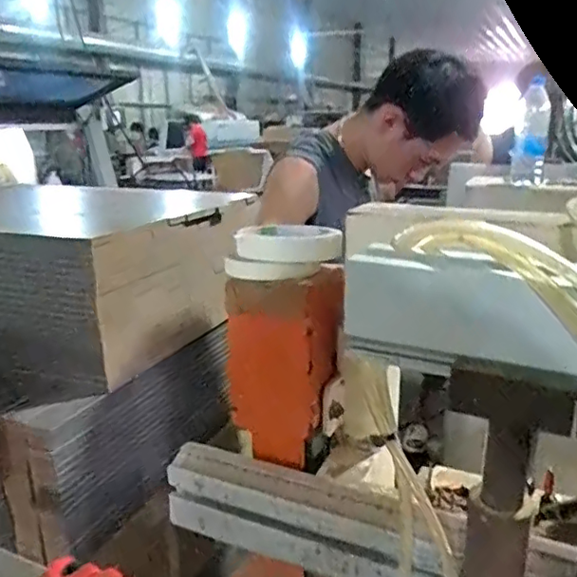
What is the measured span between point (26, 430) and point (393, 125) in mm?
818

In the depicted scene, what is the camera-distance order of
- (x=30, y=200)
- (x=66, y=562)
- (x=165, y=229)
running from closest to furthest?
(x=66, y=562) < (x=165, y=229) < (x=30, y=200)

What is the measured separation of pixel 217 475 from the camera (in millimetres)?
488

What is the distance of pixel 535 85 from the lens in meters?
1.152

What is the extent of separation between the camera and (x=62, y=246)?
3.244 ft

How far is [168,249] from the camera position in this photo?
111.1cm

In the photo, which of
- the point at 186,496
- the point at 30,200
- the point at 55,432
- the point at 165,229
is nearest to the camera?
the point at 186,496

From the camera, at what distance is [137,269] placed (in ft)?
3.535

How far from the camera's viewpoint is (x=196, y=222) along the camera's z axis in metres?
1.180

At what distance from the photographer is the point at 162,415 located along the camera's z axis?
43.58 inches

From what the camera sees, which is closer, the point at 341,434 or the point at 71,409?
the point at 341,434

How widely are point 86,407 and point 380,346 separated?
2.786 feet

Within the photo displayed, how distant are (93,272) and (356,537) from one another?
2.410 ft

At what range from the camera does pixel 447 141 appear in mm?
1047

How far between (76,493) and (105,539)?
0.135m

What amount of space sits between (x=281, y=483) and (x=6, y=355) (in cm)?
90.0

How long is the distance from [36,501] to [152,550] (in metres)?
0.272

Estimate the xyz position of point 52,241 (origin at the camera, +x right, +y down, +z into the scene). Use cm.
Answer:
(-39.7, -7.9, 98.7)

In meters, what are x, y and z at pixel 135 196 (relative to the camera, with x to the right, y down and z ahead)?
(-0.377, -0.225, 1.443)

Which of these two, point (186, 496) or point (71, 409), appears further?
point (71, 409)

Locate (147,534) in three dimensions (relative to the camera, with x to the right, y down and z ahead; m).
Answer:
(-0.282, 0.493, 1.174)

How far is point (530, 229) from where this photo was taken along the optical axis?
0.416 m

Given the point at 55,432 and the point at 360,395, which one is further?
the point at 55,432
